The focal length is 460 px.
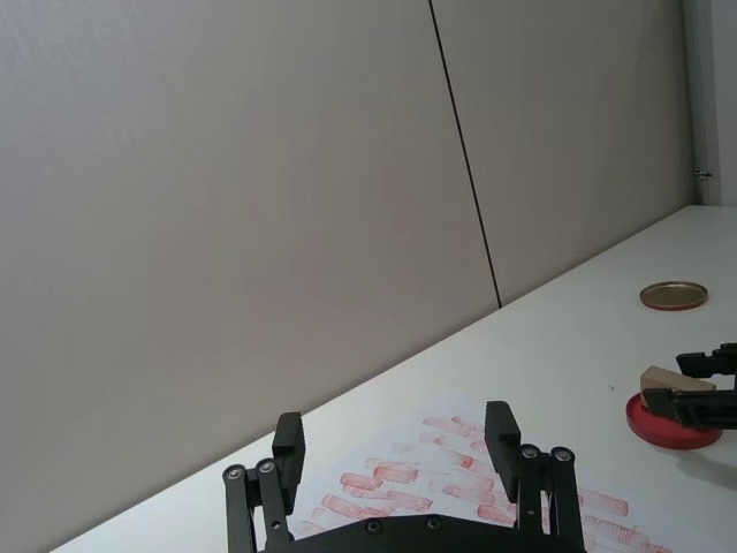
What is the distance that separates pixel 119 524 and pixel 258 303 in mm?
235

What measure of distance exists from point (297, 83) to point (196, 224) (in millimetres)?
172

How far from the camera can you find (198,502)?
407 mm

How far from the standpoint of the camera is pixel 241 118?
0.433 metres

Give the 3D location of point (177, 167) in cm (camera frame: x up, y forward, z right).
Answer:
(9.4, 41.5, -17.7)

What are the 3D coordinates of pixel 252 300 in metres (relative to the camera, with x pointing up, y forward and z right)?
(-0.031, 0.463, -0.120)

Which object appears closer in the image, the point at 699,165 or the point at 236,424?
the point at 236,424

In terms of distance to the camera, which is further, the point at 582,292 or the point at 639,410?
the point at 582,292

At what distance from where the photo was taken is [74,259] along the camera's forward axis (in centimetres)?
38.8

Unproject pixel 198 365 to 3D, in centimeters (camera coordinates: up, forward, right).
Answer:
(-9.5, 44.8, -17.0)

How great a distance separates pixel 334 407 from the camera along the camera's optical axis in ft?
1.617

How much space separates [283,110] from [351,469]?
345mm

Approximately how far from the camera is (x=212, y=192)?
1.416ft

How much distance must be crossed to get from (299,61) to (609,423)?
1.424 feet

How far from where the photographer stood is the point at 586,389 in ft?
1.358

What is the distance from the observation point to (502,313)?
23.20 inches

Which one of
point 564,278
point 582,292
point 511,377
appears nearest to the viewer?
point 511,377

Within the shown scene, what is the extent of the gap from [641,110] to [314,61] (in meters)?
0.530

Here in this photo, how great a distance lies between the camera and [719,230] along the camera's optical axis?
659 millimetres

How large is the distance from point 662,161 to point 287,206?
0.632m

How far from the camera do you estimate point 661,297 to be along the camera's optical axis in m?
0.520

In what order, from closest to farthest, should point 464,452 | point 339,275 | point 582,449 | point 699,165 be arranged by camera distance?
point 582,449 → point 464,452 → point 339,275 → point 699,165
